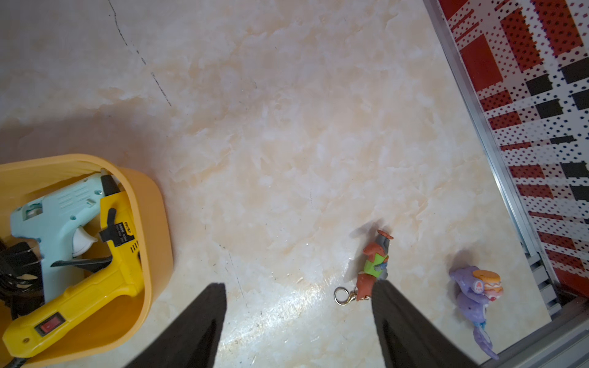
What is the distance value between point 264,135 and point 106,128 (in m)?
0.190

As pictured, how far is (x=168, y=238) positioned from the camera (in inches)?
9.38

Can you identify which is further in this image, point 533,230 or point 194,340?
point 533,230

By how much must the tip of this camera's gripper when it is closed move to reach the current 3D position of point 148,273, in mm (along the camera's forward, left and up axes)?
(91, 134, -27)

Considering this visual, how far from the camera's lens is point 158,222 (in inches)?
8.70

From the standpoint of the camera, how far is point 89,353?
0.593ft

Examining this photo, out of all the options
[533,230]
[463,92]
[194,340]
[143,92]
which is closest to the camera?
[194,340]

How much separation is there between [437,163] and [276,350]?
0.315 metres

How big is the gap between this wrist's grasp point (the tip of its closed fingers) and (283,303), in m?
0.196

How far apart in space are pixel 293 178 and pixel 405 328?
206mm

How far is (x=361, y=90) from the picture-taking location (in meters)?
0.273

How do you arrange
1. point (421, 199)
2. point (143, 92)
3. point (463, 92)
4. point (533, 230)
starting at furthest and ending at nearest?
point (533, 230)
point (463, 92)
point (421, 199)
point (143, 92)

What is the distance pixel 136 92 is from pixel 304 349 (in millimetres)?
368

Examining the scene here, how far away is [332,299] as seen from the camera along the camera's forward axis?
10.65 inches

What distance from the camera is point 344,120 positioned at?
271mm

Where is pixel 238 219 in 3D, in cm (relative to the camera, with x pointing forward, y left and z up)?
(26.0, 7.2, -4.4)

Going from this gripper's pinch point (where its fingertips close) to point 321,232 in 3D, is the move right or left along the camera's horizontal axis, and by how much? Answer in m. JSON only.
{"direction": "right", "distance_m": 0.033}

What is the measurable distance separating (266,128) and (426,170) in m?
0.222

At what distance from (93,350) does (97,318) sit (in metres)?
0.039

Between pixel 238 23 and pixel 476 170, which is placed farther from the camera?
pixel 476 170

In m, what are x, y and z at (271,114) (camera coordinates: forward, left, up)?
(0.263, 0.031, 0.079)

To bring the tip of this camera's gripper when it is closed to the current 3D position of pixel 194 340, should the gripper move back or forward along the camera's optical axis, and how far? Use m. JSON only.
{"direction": "back", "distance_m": 0.026}

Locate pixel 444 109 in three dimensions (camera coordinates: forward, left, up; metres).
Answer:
(0.282, -0.204, 0.091)

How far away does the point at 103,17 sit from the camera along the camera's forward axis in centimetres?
24.8

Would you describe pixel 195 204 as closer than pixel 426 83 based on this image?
Yes

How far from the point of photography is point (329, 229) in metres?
0.270

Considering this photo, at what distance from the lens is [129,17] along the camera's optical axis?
0.250 m
